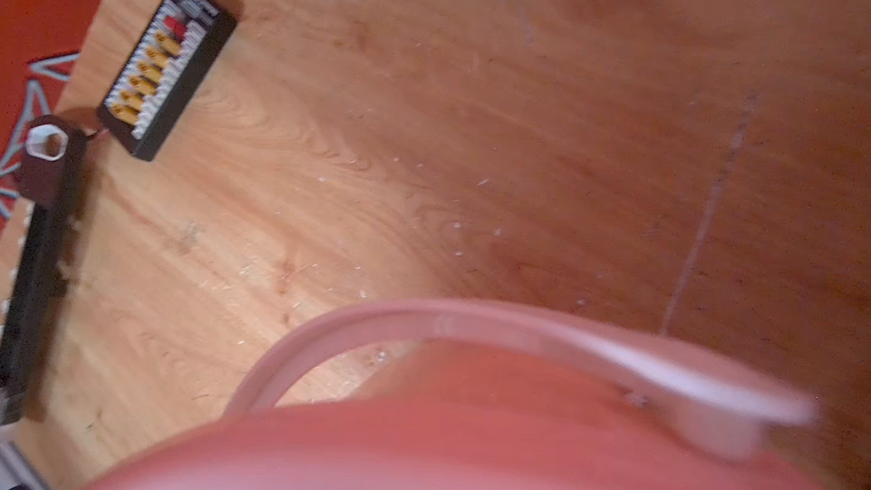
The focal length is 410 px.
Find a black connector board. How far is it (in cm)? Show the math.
Position in the image: (189, 28)
Edges: (133, 50), (196, 88)
Size in the image = sqrt((196 - 133)^2 + (88 - 50)^2) = 74 px
True size: about 7.0 cm
Distance = focal length * true size / size in the image = 410 * 7.0 / 74 = 38.8 cm
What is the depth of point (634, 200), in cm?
24.5
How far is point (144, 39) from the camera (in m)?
0.372
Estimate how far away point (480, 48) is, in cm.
28.4
